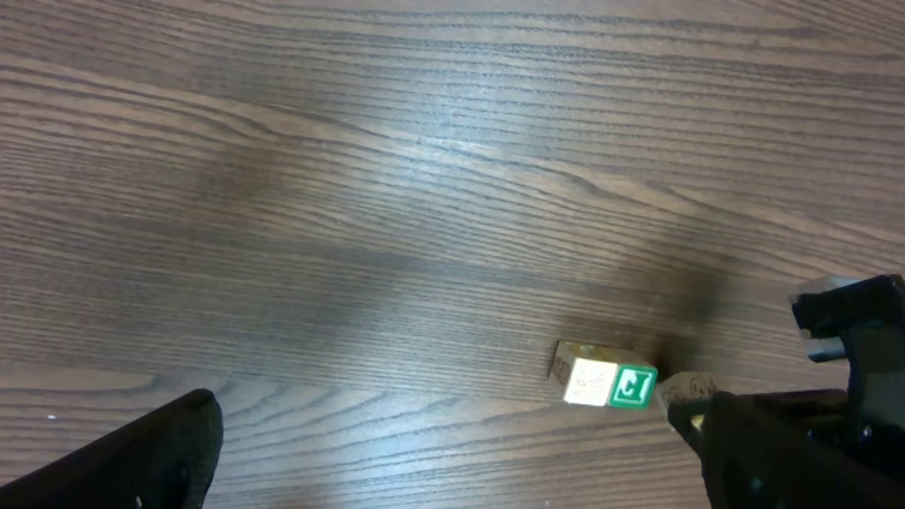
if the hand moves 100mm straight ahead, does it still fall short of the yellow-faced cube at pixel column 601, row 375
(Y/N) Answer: Y
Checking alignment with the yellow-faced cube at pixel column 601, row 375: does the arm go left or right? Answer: Right
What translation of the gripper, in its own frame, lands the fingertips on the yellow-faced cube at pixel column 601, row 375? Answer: Right 94mm, down 124mm, forward 157mm
